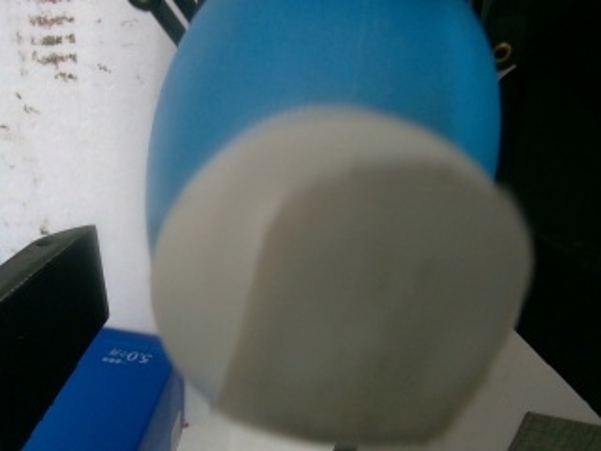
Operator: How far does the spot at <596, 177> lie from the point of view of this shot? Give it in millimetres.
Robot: approx. 379 millimetres
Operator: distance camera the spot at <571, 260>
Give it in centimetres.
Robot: approx. 8.1 centimetres
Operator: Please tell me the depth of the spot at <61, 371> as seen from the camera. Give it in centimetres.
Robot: approx. 7.7 centimetres
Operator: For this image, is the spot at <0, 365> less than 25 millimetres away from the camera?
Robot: no
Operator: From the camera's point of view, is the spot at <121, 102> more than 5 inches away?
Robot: yes
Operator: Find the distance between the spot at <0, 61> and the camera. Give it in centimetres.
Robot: approx. 24.9 centimetres
